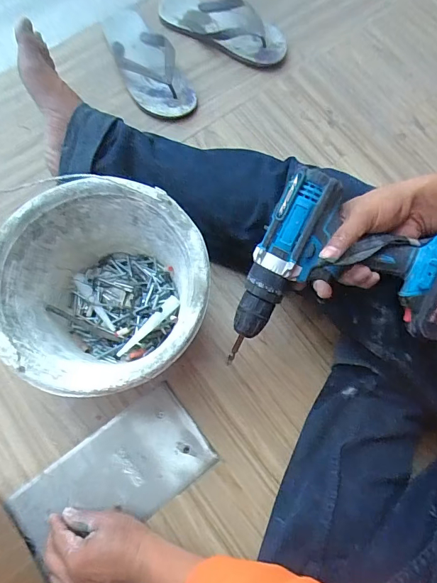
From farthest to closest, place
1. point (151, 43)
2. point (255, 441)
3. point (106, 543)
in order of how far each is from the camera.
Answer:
1. point (151, 43)
2. point (255, 441)
3. point (106, 543)

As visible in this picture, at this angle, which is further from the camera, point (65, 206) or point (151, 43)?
point (151, 43)

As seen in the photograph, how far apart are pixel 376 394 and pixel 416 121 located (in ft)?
1.616

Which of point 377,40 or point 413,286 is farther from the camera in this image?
point 377,40

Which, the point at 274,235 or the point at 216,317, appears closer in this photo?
the point at 274,235

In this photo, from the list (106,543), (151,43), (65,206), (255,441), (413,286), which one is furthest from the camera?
(151,43)

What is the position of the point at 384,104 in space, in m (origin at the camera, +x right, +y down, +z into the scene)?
(0.297, -0.335, 0.705)

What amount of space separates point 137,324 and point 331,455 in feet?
0.963

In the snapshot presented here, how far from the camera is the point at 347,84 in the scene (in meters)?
0.698

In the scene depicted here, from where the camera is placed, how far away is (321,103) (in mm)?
688

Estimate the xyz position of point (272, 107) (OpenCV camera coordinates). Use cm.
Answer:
(9.4, -32.0, 68.9)

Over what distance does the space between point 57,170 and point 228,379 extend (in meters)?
0.402

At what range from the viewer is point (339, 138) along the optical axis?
673mm

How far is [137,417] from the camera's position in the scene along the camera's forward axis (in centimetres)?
54.9

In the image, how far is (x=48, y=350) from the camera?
1.569 feet

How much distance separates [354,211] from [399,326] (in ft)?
0.487

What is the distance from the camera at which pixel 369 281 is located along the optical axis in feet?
1.346

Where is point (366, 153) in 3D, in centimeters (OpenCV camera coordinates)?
(25.1, -23.4, 66.9)

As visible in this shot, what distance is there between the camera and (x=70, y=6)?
0.732 metres

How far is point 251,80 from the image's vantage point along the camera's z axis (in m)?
0.700

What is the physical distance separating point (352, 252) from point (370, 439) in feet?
0.754

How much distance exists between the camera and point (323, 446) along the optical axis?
48.5cm

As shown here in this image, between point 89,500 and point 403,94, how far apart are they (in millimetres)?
825
